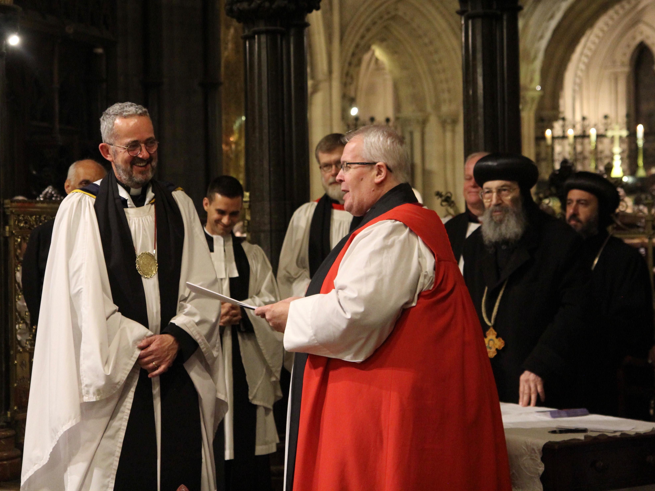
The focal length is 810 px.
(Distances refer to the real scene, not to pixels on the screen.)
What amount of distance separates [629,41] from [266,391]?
67.2 feet

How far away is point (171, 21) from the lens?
28.3ft

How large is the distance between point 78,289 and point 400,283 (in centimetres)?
123

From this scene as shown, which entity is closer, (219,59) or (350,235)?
(350,235)

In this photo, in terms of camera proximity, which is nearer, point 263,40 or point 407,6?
point 263,40

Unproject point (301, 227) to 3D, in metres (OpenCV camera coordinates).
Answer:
(-0.15, -0.11, 4.68)

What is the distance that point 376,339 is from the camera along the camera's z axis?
2.49 m

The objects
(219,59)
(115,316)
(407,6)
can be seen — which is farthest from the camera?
(407,6)

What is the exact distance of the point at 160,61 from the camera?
8.62 meters

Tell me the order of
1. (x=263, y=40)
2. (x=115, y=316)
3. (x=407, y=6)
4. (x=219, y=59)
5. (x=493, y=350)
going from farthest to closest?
1. (x=407, y=6)
2. (x=219, y=59)
3. (x=263, y=40)
4. (x=493, y=350)
5. (x=115, y=316)

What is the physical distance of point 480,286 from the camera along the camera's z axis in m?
3.90

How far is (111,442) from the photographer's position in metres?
2.97

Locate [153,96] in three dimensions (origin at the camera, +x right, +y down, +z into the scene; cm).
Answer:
(-185, -158, 862)

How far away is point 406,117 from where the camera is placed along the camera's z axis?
55.6 ft

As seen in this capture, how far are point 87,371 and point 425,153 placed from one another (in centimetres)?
1438

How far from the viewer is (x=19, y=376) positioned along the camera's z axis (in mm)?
4956

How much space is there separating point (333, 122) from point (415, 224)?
11643 mm

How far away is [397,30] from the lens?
16298 millimetres

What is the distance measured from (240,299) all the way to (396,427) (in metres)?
2.08

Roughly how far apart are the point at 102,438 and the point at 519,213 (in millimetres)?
2062

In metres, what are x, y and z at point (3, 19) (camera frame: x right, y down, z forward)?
(-1.91, -1.33, 4.77)

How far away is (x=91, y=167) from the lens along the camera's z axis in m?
4.51

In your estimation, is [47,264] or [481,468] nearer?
[481,468]
